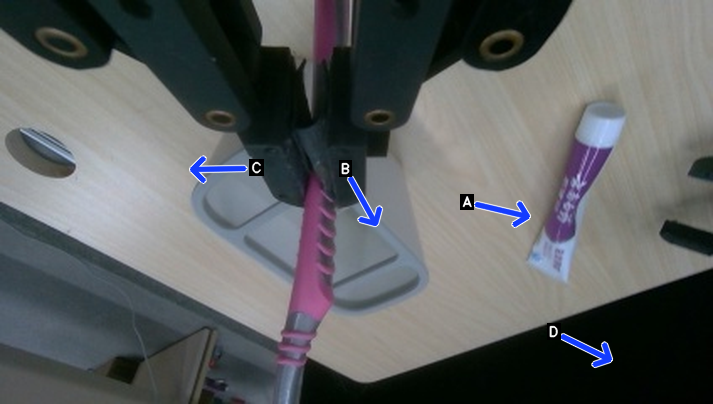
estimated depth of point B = 7.9 in
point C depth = 12.4 in
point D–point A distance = 17.5 in
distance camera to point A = 14.2 in
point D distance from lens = 24.2 in
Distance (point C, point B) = 7.6 in
